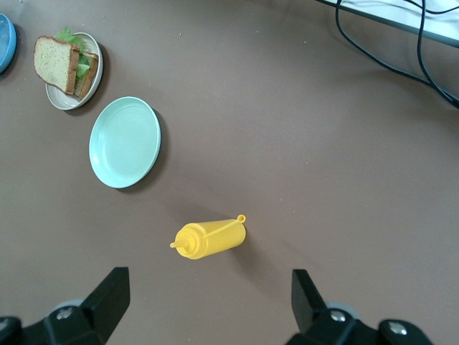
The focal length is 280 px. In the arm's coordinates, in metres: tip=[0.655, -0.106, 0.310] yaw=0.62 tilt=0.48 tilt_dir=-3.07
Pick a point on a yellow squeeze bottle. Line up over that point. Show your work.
Yellow squeeze bottle: at (199, 240)
Spot straight below the gripper: (302, 232)
Offset right in the image ≈ -0.104 m
Offset up in the image ≈ 0.001 m
Image right, in the arm's axes = (cos(yaw), sin(yaw)) = (cos(0.62), sin(0.62)) = (0.814, 0.581)
Image up, in the arm's axes = (-sin(yaw), cos(yaw)) = (-0.581, 0.814)
Move = offset right × image right + offset up × image up = -0.104 × (0.814, 0.581) + 0.001 × (-0.581, 0.814) = (-0.085, -0.060) m
Goal = tip + move = (0.655, -0.106) + (-0.085, -0.060) = (0.570, -0.166) m
Distance to move = √((-0.085)² + (-0.060)²) = 0.104 m
Lined up already (within 0.02 m)? 0.104 ≥ 0.02, so no
